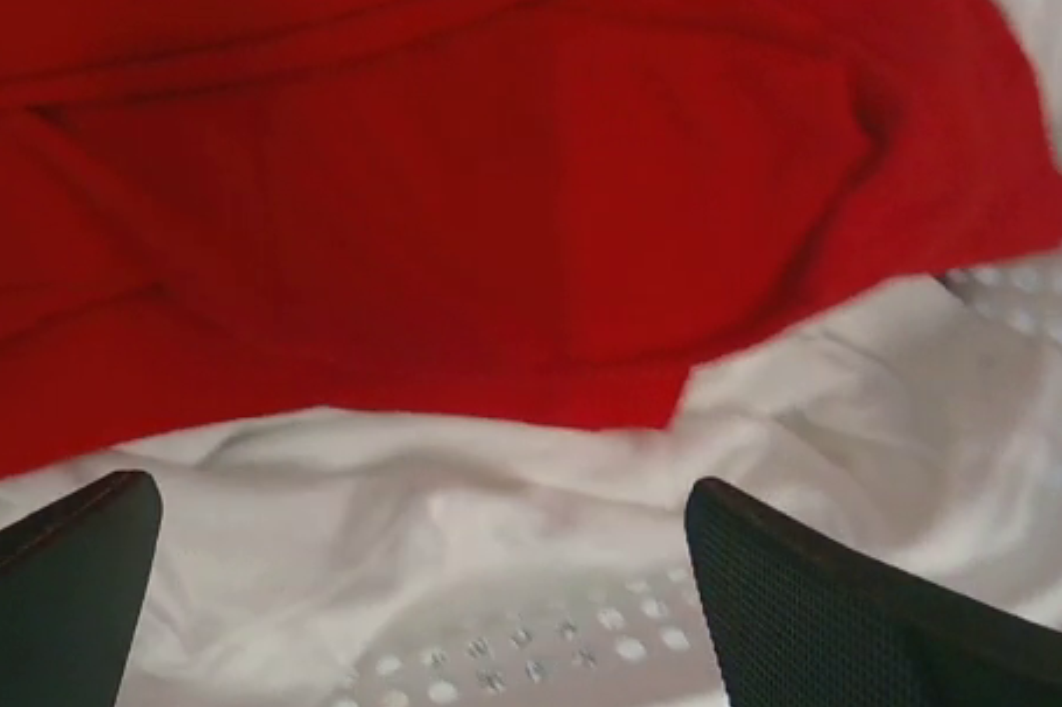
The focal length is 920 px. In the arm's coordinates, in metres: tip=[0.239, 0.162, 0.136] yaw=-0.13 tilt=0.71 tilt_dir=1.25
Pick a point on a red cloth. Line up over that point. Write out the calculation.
Red cloth: pixel (110, 129)
Going straight down, the gripper lands at: (377, 421)
Error right in the image ~ -0.052 m
Error up in the image ~ 0.061 m
Image right, in the arm's axes = (cos(yaw), sin(yaw)) = (cos(-0.13), sin(-0.13)) = (0.992, -0.130)
Image up, in the arm's axes = (-sin(yaw), cos(yaw)) = (0.130, 0.992)
Move = error right * image right + error up * image up = -0.052 * (0.992, -0.130) + 0.061 * (0.130, 0.992) = (-0.044, 0.067) m
Goal = tip + move = (0.239, 0.162) + (-0.044, 0.067) = (0.195, 0.229) m
Length of the move = sqrt((-0.044)**2 + 0.067**2) = 0.080 m
Already lined up (within 0.02 m)? 0.080 >= 0.02, so no
